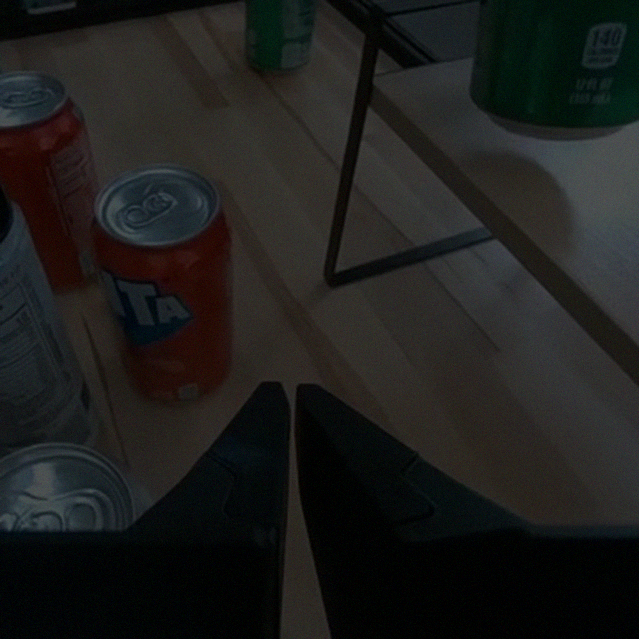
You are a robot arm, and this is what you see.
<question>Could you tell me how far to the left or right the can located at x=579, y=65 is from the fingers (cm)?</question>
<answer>10.2 cm to the right</answer>
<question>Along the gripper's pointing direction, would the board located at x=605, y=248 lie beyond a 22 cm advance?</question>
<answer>no</answer>
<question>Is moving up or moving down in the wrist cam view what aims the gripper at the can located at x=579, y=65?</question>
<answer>up</answer>
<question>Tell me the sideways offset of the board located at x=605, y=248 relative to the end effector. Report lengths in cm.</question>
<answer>11.8 cm to the right</answer>
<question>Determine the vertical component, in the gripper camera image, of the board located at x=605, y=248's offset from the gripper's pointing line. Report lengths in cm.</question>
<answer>0.5 cm up</answer>
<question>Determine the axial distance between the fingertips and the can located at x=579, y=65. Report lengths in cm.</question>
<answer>about 11.6 cm</answer>
